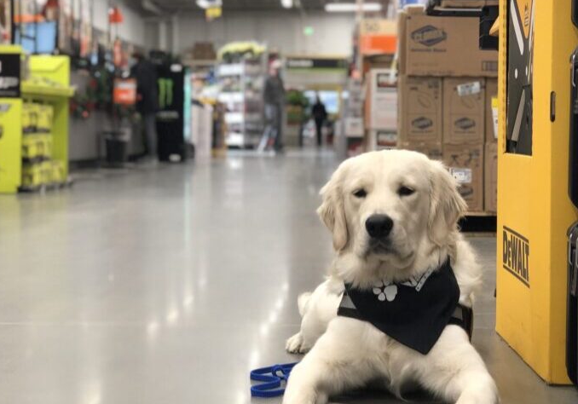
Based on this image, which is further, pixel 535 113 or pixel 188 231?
pixel 188 231

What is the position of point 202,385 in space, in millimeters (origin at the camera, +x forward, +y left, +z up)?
(2873, 278, -591)

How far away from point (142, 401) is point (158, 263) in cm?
285

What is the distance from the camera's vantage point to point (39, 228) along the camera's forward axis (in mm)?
7341

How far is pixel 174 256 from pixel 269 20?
3583 cm

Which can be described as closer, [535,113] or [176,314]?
[535,113]

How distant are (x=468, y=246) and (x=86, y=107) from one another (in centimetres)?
1687

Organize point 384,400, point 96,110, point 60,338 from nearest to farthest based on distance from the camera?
point 384,400 < point 60,338 < point 96,110

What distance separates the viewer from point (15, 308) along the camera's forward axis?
4117 mm

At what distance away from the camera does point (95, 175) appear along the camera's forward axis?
16.4 m

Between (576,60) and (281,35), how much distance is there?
38971 mm

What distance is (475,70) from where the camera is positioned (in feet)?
22.8

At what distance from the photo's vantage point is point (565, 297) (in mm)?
2784

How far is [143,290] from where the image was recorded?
462cm

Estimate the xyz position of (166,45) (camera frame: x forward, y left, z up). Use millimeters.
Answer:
(39819, 5435, 6957)

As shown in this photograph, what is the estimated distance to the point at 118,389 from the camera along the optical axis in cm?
281

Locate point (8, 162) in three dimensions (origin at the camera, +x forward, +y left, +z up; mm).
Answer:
(11132, 3460, 490)

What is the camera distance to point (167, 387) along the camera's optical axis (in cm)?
285

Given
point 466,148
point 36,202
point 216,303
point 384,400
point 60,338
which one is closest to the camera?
point 384,400

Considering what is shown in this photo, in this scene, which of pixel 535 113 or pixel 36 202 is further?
pixel 36 202

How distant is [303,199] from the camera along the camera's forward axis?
10485 millimetres

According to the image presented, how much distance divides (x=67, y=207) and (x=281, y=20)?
107ft

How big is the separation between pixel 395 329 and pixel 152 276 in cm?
264
